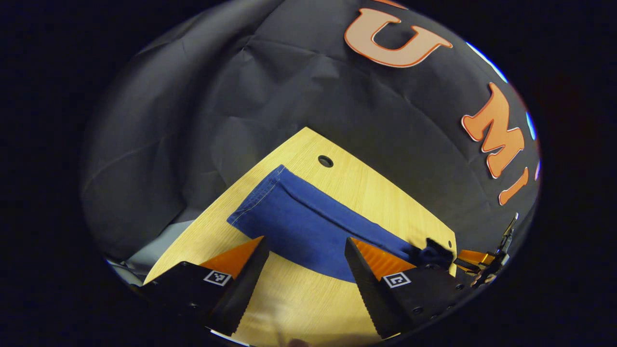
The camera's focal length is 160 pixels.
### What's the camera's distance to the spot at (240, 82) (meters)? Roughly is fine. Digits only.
0.45

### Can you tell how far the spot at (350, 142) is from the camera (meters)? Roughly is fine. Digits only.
0.59

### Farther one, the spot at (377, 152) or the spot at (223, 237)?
spot at (377, 152)

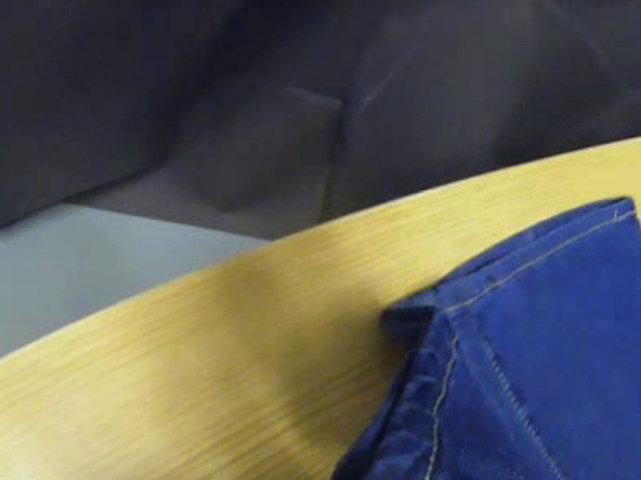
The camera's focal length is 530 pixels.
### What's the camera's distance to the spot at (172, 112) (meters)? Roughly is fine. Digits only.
0.81

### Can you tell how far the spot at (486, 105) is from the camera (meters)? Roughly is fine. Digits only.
0.71

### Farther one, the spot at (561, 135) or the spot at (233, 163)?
spot at (233, 163)

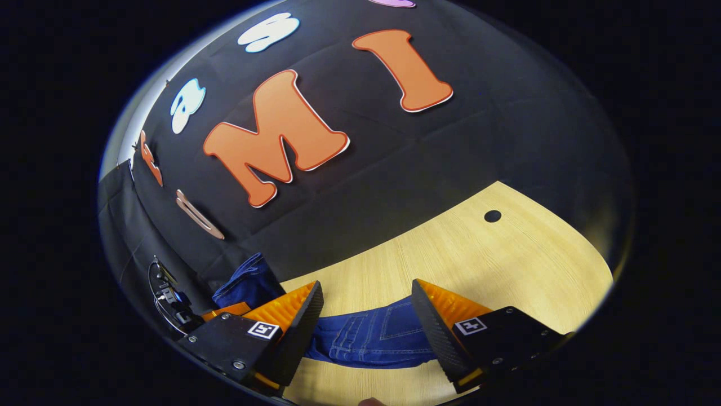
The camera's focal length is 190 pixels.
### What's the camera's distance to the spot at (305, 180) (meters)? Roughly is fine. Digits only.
0.45

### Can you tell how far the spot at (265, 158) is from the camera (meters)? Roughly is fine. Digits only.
0.40

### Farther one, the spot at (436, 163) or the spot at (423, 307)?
spot at (436, 163)

